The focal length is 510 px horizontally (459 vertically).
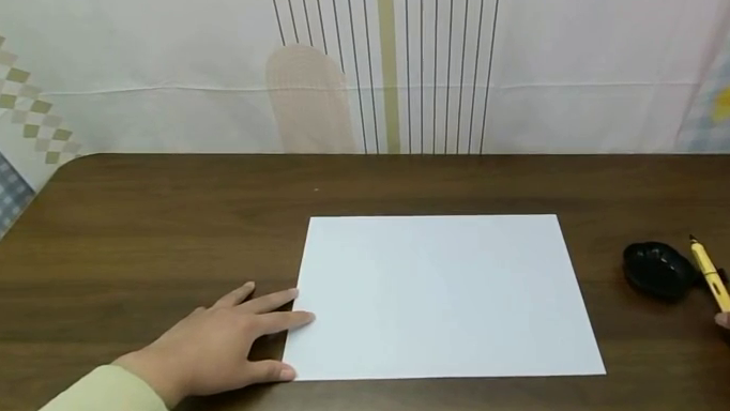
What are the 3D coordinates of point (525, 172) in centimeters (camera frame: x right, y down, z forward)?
(21.8, -4.9, 67.7)

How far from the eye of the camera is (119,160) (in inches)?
29.53

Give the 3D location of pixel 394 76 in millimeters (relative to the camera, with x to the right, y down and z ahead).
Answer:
(36, -175, 610)

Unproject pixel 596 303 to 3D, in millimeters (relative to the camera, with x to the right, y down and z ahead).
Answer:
(238, 112, 520)

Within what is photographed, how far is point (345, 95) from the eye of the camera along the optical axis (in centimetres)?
63.7

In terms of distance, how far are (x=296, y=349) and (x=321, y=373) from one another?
0.035 metres

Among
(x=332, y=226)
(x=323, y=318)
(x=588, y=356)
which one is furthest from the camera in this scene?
(x=332, y=226)

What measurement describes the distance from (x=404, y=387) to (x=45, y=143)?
56.3 cm

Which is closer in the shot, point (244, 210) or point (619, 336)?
point (619, 336)

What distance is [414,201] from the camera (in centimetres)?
64.8

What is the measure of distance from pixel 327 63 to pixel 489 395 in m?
0.422

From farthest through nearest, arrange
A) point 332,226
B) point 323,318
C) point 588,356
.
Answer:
point 332,226 > point 323,318 > point 588,356

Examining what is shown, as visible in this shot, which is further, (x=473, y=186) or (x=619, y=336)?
(x=473, y=186)

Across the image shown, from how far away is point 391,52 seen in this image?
58.2 centimetres

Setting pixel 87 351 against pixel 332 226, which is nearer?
pixel 87 351

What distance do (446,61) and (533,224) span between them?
9.45 inches

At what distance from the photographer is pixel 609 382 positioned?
462 mm

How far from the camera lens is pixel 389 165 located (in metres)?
0.700

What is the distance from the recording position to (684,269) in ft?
1.730

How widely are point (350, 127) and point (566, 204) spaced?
0.300 m

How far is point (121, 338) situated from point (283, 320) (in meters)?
0.166

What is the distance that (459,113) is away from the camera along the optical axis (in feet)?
2.132

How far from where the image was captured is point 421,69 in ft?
1.973
